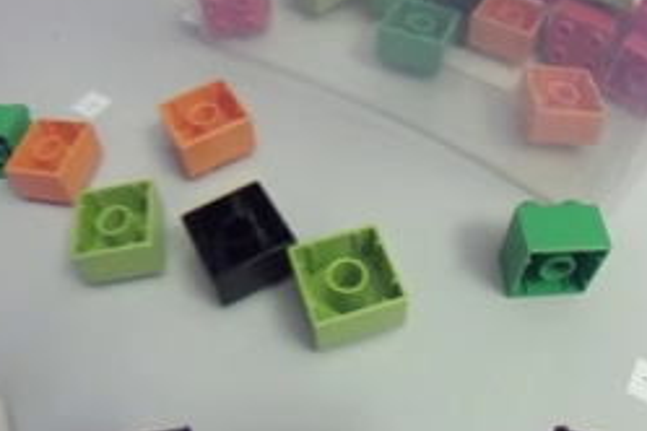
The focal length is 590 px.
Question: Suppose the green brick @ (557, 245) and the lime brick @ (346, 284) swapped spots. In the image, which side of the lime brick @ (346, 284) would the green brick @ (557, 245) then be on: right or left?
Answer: left

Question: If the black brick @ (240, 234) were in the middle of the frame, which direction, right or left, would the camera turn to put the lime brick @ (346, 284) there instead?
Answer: right

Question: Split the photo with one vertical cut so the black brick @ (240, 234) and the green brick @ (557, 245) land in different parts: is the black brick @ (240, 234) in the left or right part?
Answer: left

